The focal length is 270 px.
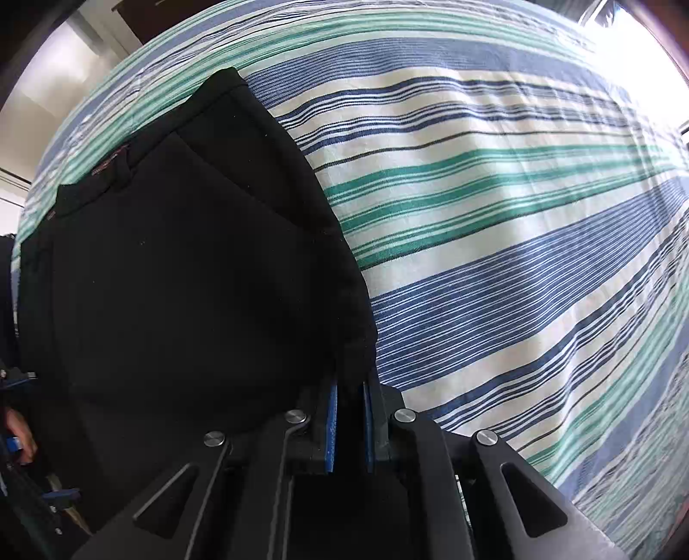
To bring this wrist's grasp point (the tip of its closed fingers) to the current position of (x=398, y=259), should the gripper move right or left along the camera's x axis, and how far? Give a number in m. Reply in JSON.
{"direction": "right", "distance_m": 0.024}

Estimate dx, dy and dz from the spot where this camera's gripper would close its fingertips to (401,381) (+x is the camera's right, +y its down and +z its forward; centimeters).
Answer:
(2.6, 0.7, -0.1)

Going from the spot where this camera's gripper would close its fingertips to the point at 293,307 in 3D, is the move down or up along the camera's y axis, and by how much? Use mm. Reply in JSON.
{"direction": "up", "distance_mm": 31}

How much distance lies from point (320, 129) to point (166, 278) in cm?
12.7

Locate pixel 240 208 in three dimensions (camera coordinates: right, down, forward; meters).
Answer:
(-0.059, -0.048, 0.130)

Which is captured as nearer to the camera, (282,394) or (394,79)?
(282,394)

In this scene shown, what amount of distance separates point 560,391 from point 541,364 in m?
0.032

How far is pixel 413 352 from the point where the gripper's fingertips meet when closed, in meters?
0.033

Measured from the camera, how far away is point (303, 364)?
123mm

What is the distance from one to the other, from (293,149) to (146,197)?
10.2 cm

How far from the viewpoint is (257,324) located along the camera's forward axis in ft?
0.409

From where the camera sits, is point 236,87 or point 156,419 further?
point 236,87

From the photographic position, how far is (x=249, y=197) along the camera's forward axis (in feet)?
0.428

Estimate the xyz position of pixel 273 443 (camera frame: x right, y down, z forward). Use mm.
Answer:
(-21, 42, 65)

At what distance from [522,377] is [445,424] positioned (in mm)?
54

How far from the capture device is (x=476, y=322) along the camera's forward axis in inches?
5.12

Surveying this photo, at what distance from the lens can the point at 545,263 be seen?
0.435 feet

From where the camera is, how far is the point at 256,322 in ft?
0.410

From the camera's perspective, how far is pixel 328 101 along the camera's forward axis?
0.464 ft

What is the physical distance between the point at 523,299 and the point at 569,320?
0.152 feet

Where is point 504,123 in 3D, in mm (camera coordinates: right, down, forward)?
(115, -128, 140)

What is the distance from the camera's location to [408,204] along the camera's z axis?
0.445ft

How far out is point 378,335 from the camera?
0.130 m

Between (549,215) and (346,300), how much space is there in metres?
0.148
